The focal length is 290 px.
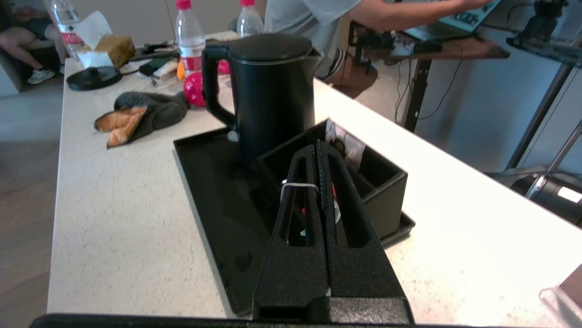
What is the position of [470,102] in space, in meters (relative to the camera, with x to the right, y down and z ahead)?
(0.890, -0.311, 1.445)

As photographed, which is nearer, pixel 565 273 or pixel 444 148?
pixel 565 273

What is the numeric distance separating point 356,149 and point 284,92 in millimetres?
127

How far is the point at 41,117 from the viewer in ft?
9.40

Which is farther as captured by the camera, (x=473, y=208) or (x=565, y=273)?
(x=473, y=208)

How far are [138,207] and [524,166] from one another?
159.8cm

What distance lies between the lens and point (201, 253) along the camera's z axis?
0.37 m

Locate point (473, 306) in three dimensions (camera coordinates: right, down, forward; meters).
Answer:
(0.188, 0.147, 0.300)

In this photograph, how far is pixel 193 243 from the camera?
385 millimetres

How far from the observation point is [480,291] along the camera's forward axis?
0.31m

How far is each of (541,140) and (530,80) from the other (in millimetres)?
265

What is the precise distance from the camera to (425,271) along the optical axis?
0.34 metres

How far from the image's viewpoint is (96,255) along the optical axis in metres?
0.38

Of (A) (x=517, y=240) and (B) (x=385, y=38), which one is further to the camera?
(B) (x=385, y=38)

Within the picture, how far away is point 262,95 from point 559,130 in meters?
1.39

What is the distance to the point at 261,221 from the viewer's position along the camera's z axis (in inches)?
15.92

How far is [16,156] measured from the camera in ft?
7.67
